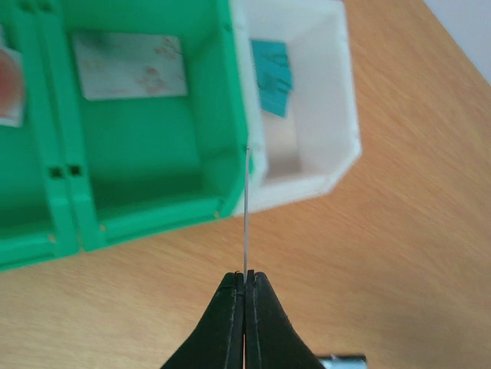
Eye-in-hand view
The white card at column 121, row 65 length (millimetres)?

~86 millimetres

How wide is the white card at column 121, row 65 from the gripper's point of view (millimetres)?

~54 millimetres

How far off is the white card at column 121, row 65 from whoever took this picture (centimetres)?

~24.9 centimetres

